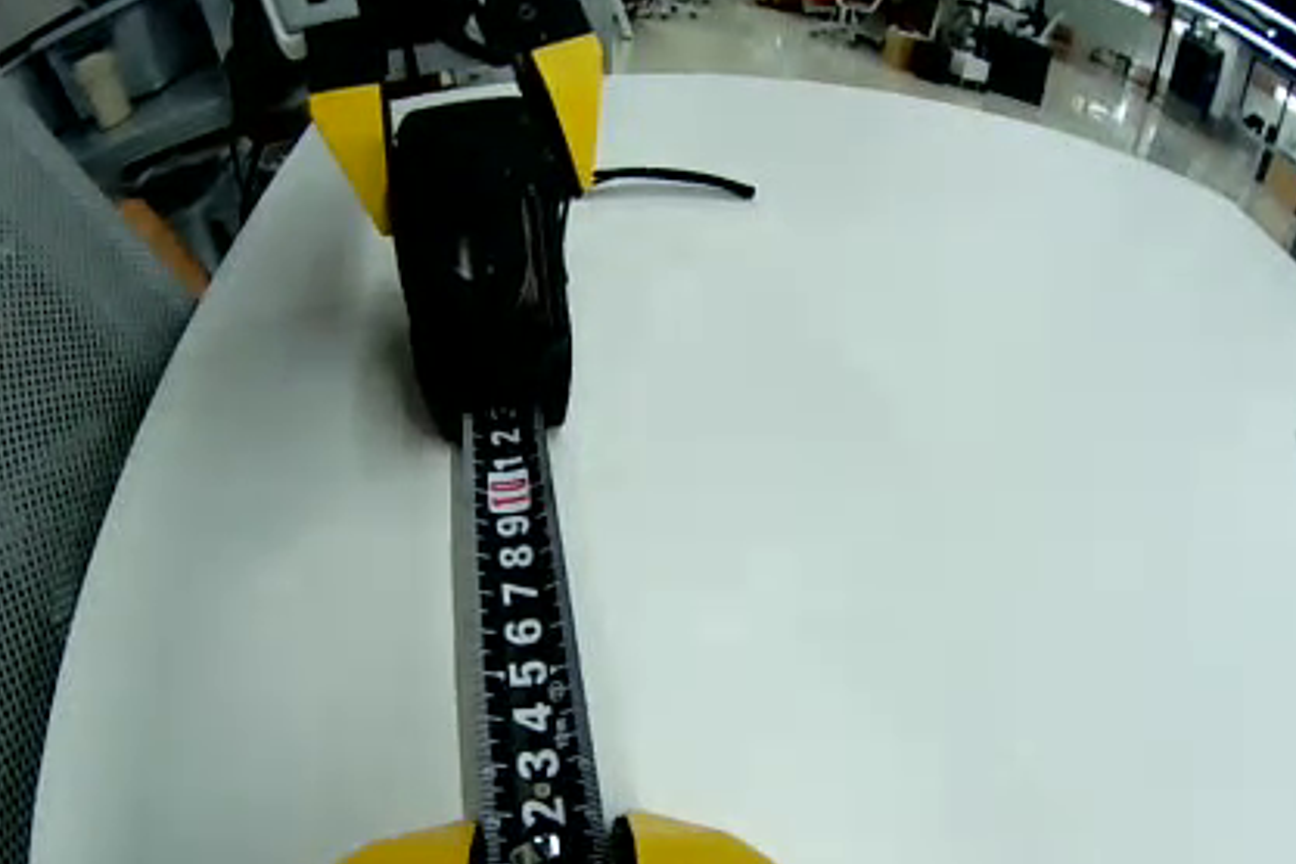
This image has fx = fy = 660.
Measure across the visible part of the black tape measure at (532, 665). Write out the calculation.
True span ≈ 2.2 cm
Edges: (476, 672), (577, 660)
Apparent span = √((577 - 476)² + (672 - 660)²) = 102 px
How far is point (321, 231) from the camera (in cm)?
29.4
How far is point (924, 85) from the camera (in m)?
2.899
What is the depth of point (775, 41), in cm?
326.5
